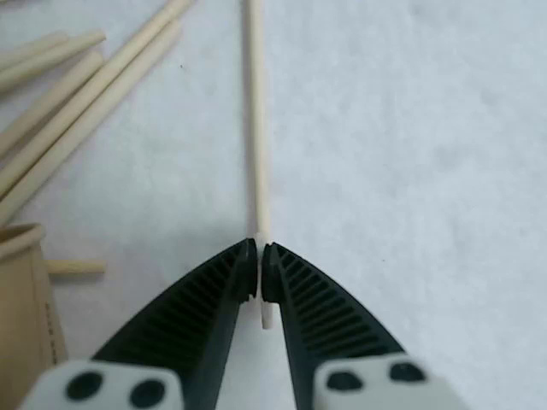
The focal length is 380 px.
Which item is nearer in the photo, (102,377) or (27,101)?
(102,377)

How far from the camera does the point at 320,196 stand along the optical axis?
0.14 m

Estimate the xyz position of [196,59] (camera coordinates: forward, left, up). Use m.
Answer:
(0.142, 0.031, 0.054)

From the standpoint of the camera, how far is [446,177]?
0.14 m

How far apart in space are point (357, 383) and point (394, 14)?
13.4cm

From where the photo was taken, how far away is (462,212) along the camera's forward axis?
0.14 meters

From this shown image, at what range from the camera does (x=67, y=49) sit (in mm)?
138

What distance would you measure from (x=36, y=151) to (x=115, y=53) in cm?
4.5

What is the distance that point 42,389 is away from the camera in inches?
2.78

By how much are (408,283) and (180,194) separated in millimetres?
88

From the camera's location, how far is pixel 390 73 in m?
0.15

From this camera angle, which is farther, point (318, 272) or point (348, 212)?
point (348, 212)

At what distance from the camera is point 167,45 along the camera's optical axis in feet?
0.46

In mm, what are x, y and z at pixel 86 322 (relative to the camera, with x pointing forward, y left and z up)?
(131, 66, -40)

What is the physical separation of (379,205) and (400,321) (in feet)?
0.14

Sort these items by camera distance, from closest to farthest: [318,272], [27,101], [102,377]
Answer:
[102,377] < [318,272] < [27,101]

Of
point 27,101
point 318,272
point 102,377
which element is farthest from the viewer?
point 27,101

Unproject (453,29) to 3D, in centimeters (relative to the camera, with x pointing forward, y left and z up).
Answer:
(15.0, -6.7, 6.8)

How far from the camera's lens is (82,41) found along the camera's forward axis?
0.14 m

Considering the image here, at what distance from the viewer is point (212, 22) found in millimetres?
144

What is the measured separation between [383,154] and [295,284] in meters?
0.06

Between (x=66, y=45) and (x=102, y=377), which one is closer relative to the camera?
(x=102, y=377)

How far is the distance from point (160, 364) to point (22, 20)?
0.13 m
